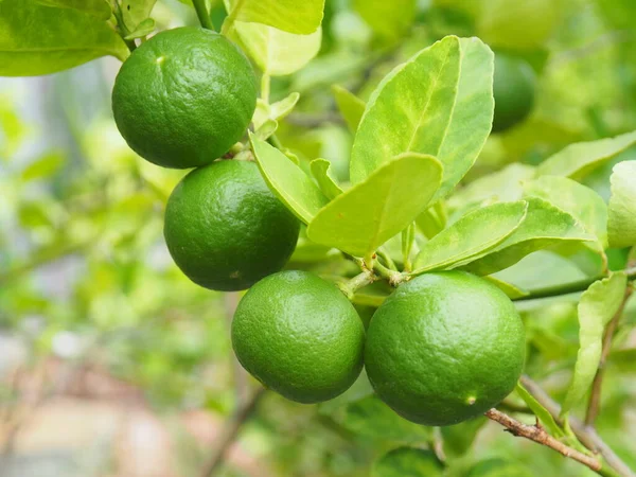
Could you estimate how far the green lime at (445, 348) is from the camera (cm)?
Around 26.8 cm
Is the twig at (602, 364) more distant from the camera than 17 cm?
Yep
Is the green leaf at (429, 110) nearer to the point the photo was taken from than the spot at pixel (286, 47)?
Yep
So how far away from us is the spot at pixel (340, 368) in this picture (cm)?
Around 27.6 cm
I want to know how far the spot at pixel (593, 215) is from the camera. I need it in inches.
Around 13.0 in
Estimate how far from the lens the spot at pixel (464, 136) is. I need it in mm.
Around 285 mm
